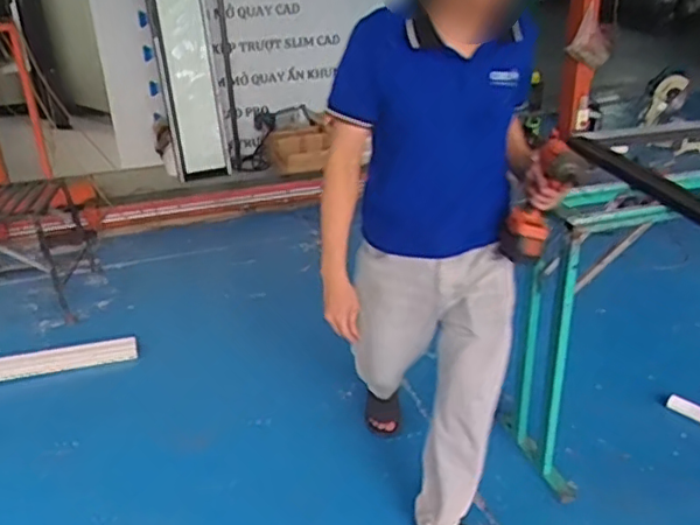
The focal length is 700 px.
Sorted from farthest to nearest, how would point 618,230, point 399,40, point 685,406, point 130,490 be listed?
point 685,406 > point 130,490 > point 618,230 > point 399,40

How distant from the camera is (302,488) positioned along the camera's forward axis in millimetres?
2089

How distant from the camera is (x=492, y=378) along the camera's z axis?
1.753 meters

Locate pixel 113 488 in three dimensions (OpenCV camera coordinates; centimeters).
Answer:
(-75.0, 71.7, 221.2)

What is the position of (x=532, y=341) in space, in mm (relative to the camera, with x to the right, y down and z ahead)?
(558, 241, 2129)

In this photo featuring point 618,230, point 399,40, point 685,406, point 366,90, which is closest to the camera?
point 399,40

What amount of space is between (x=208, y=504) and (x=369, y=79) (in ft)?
4.385

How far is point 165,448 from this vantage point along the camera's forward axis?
229.6cm

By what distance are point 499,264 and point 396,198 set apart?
11.67 inches

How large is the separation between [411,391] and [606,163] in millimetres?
1027

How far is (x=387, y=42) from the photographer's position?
54.09 inches

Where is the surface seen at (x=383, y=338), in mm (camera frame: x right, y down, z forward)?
(86, 198, 1803)

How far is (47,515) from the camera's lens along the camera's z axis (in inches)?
85.50

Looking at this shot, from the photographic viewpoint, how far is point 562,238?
5.955 feet

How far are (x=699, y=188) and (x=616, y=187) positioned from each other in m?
0.236

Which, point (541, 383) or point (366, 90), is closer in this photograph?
point (366, 90)

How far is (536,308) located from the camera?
2028mm

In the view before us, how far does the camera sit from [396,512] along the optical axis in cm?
203.9

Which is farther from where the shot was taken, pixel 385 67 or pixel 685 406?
pixel 685 406

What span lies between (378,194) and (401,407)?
1.140 meters

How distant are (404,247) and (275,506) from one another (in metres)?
0.931

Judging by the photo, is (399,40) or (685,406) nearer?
(399,40)

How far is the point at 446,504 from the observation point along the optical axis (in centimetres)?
189.4
